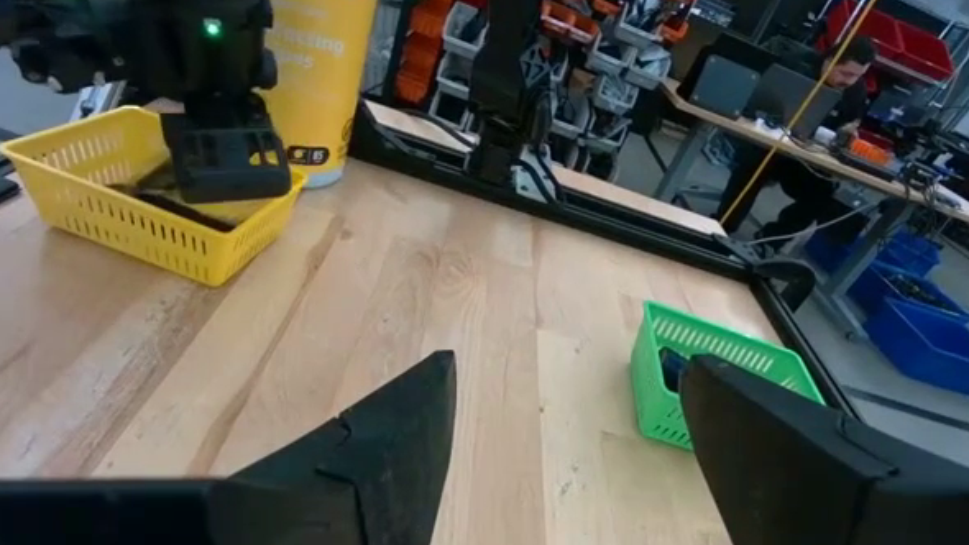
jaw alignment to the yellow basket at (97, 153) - 12.7 inches left, 0.3 inches up
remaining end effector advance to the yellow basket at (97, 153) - 12.0 inches
